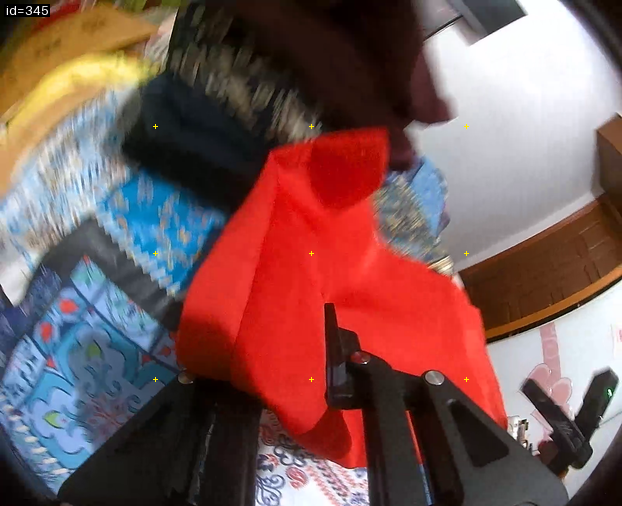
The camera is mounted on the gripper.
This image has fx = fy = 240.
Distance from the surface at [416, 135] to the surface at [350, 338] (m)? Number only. 1.465
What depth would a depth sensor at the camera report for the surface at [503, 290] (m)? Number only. 1.424
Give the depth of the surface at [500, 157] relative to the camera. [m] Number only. 1.122
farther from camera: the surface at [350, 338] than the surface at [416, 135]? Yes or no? no
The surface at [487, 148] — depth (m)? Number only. 1.113
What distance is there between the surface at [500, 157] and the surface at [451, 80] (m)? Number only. 0.644
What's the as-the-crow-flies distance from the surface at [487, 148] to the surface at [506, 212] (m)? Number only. 0.675
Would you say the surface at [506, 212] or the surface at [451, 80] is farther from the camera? surface at [506, 212]
